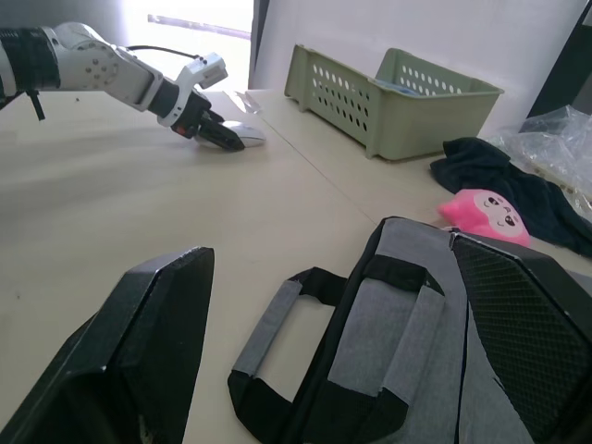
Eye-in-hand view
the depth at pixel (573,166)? Roughly 0.535 meters.
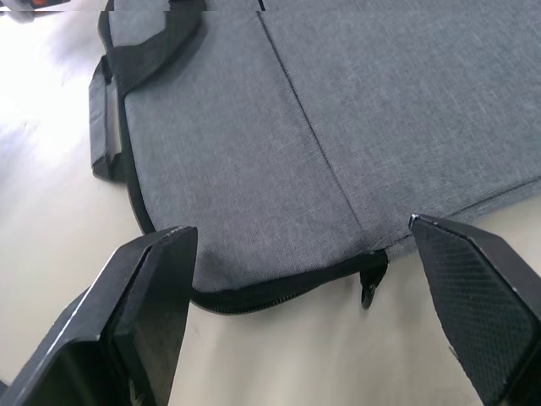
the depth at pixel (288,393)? Roughly 0.115 meters.
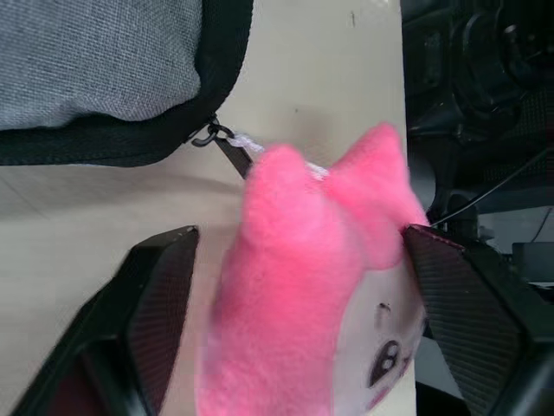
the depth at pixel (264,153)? Roughly 0.087 meters.
